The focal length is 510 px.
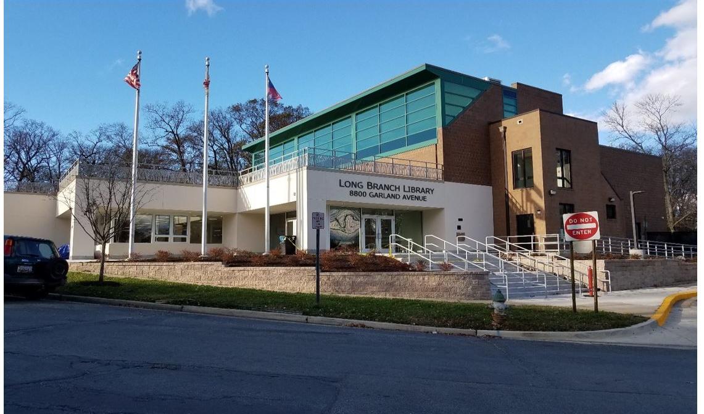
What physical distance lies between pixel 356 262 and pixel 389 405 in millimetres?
11738

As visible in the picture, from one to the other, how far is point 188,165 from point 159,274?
34.5m

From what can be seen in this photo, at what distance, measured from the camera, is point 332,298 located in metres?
14.1

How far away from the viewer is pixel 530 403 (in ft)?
18.0

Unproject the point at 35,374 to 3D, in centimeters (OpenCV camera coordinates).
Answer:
(-372, 196, 600)

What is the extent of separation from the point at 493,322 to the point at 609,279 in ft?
35.3

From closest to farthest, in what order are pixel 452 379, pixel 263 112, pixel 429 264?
1. pixel 452 379
2. pixel 429 264
3. pixel 263 112

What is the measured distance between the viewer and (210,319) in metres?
11.3

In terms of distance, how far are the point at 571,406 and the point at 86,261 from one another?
21.6 meters

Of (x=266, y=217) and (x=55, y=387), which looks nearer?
(x=55, y=387)

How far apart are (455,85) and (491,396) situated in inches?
985

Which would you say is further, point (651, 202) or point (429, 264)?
point (651, 202)

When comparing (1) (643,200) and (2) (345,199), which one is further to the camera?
(1) (643,200)

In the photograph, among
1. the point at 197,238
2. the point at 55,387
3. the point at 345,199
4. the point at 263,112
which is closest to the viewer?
the point at 55,387

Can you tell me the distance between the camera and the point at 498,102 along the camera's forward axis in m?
30.5

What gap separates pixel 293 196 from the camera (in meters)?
23.9

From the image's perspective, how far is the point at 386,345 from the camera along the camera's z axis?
8648 millimetres

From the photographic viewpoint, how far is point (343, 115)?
35000 millimetres

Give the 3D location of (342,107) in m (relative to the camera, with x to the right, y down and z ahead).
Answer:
(-0.66, -6.57, 33.91)

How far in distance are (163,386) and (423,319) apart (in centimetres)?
674

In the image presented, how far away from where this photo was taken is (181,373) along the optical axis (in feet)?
20.4

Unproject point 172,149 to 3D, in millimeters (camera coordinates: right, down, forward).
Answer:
(-17857, -5676, 50812)

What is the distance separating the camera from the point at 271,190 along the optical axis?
25.6m
